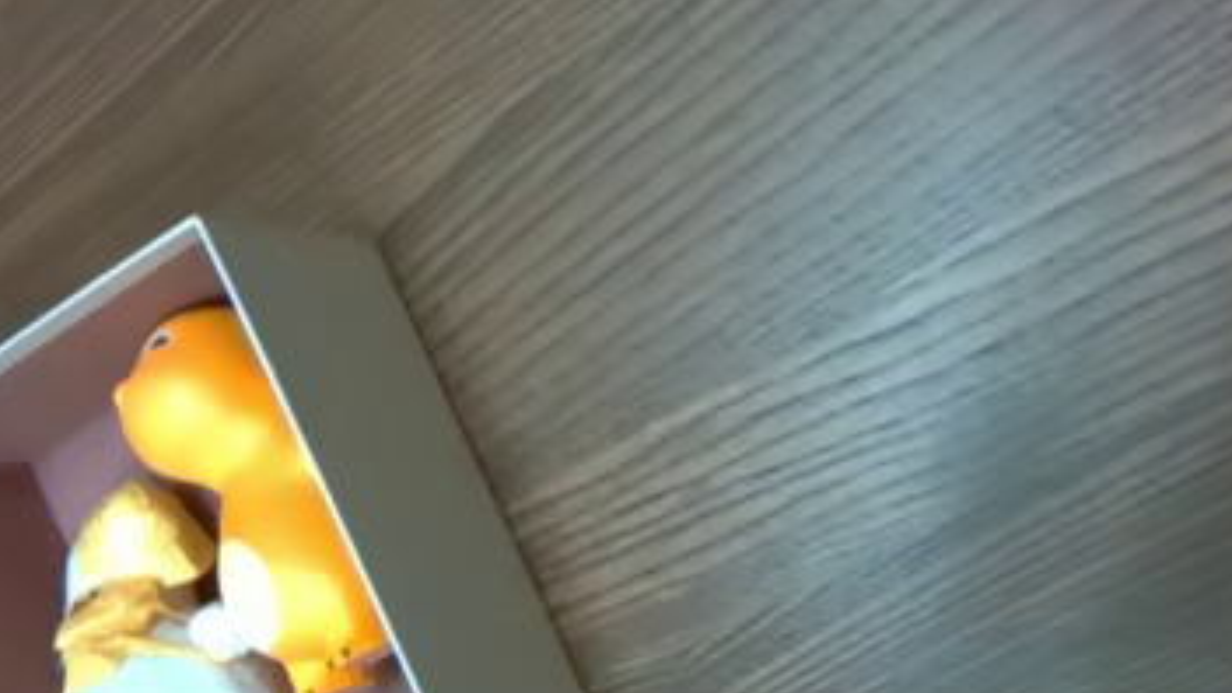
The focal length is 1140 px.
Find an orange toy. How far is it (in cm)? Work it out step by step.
Location: (201, 407)
Opposite edges: (158, 329), (340, 692)
Apparent size = sqrt((340 - 158)**2 + (692 - 329)**2) = 406 px
True size ~ 13.2 cm
Depth = focal length * true size / apparent size = 1140 * 13.2 / 406 = 37.1 cm
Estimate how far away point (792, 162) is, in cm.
36.3
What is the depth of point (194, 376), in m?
0.361
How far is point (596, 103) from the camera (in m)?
0.380
